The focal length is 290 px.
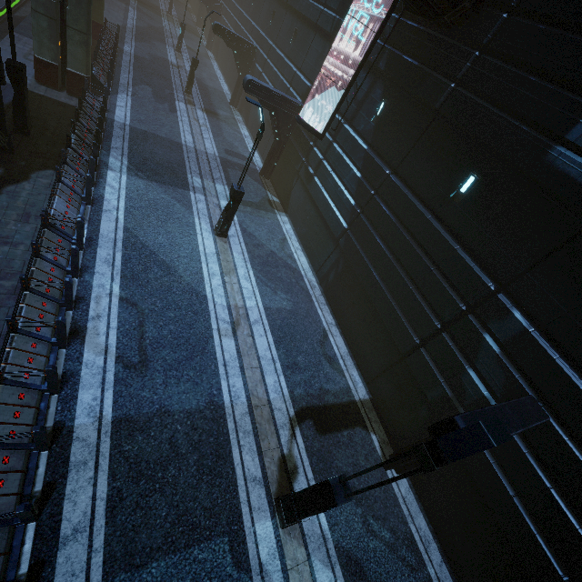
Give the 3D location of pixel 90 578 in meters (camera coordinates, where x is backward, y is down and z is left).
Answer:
(-5.23, 5.17, 3.60)

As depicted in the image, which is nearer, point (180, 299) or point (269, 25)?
point (180, 299)

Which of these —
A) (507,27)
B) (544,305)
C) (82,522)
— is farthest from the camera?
(507,27)

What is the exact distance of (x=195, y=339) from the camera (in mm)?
9352

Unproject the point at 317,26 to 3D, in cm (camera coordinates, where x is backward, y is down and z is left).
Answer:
(-1697, -1540, -156)

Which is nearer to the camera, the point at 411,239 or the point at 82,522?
the point at 82,522

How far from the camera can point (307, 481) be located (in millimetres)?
8133

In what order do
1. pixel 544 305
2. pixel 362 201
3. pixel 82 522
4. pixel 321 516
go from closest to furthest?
1. pixel 82 522
2. pixel 544 305
3. pixel 321 516
4. pixel 362 201

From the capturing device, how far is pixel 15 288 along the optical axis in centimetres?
780

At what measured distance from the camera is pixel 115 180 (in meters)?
12.5

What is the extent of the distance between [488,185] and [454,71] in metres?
4.22

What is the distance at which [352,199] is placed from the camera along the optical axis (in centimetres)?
1306

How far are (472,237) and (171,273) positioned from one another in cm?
1006

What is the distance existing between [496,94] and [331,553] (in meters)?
13.2

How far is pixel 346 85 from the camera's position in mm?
14344

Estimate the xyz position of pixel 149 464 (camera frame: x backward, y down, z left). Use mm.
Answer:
(-6711, 3995, 3261)

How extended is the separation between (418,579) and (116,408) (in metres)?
9.15

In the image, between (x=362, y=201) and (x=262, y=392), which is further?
(x=362, y=201)

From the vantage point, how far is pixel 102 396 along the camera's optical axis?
7.13 metres

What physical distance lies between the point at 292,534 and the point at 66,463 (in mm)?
5372

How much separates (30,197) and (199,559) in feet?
38.8

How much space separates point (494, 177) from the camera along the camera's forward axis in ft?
27.5

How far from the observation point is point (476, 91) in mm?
8852
